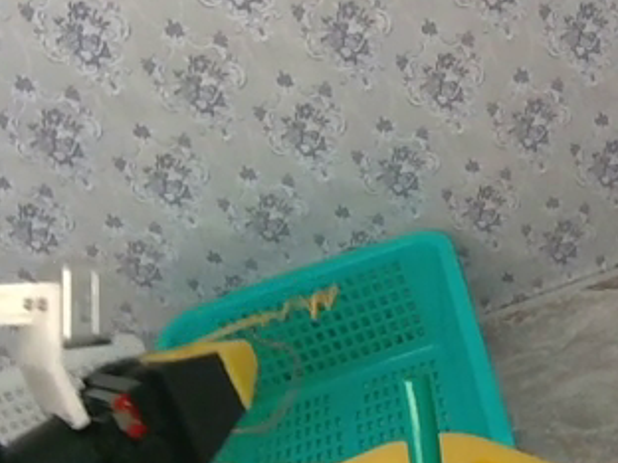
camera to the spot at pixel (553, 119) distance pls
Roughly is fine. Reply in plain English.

24 in or so.

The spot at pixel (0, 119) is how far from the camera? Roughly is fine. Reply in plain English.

Depth: 24 in.

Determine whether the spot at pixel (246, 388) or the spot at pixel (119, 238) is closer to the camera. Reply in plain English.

Should be the spot at pixel (246, 388).

